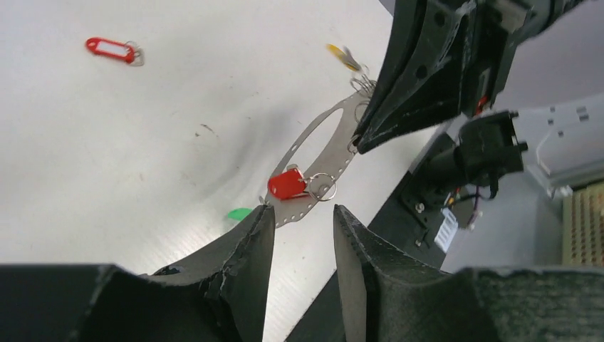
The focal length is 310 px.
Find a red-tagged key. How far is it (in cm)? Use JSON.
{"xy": [285, 184], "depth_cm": 26.6}
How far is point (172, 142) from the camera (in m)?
0.344
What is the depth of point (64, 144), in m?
0.297
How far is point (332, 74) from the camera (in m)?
0.497
